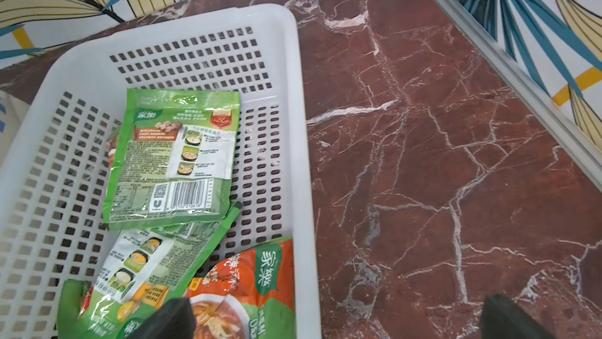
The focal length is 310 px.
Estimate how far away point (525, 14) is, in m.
0.39
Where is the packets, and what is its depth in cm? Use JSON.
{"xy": [172, 156], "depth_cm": 33.9}
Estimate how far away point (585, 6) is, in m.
0.31
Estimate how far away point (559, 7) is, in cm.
33.9
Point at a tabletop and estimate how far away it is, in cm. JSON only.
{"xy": [426, 150], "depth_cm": 33.6}
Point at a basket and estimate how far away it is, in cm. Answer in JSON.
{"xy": [23, 170], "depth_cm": 27.1}
